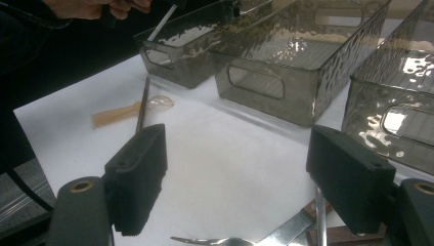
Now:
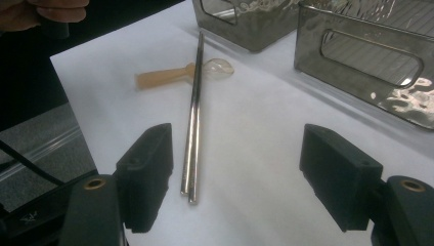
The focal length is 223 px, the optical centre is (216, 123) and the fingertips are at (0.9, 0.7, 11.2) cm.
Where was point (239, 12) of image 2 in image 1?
[173, 60]
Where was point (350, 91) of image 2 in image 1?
[257, 108]
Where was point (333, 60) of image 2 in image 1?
[239, 87]
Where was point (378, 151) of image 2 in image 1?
[272, 146]
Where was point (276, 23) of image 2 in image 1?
[204, 65]
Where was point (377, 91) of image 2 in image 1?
[269, 104]
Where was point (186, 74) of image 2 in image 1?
[134, 110]
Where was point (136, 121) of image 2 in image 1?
[92, 153]
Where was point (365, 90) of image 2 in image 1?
[264, 105]
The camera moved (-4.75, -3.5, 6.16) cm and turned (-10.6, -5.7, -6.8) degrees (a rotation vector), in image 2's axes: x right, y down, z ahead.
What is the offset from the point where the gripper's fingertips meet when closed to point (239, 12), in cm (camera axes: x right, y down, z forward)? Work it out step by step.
Same point in image 1: (173, 60)
Lens distortion: small
With the camera's turn undone = (173, 60) rotated by (10.6, 5.7, 6.8) degrees = (204, 10)
Parallax in x = 204 − 239 = -35 px
Pixels from centre = 204 − 216 = -12 px
Depth = (focal length × move right − pixels from centre × move ahead) ÷ parallax = (223 × (-4.75) − (-12) × 6.16) ÷ (-35) = (-1059.25 − (-73.92)) ÷ (-35) = -985.33 ÷ (-35) = 28.2 cm
Right of the camera = (x − centre x) × depth ÷ focal length = (239 − 216) × 28.2 ÷ 223 = 2.9 cm
Down from the camera = (y − centre y) × depth ÷ focal length = (12 − 123) × 28.2 ÷ 223 = -14.0 cm
Offset = (right, down, depth) − fingertips = (2.9, -14.0, 28.2) − (0.9, 0.7, 11.2) = (2.0, -14.7, 17.0) cm
Between the fingers? no
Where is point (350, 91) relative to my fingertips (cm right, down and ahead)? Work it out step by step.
Same point in image 1: (257, 108)
Lens distortion: small
With the camera's turn undone = (257, 108) rotated by (10.6, 5.7, 6.8) degrees = (286, 71)
Parallax in x = 286 − 350 = -64 px
Pixels from centre = 286 − 216 = 70 px
Depth = (focal length × move right − pixels from centre × move ahead) ÷ parallax = (223 × (-4.75) − 70 × 6.16) ÷ (-64) = (-1059.25 − 431.2) ÷ (-64) = -1490.45 ÷ (-64) = 23.3 cm
Right of the camera = (x − centre x) × depth ÷ focal length = (350 − 216) × 23.3 ÷ 223 = 14.0 cm
Down from the camera = (y − centre y) × depth ÷ focal length = (91 − 123) × 23.3 ÷ 223 = -3.3 cm
Offset = (right, down, depth) − fingertips = (14.0, -3.3, 23.3) − (0.9, 0.7, 11.2) = (13.1, -4.0, 12.1) cm
Between the fingers? no
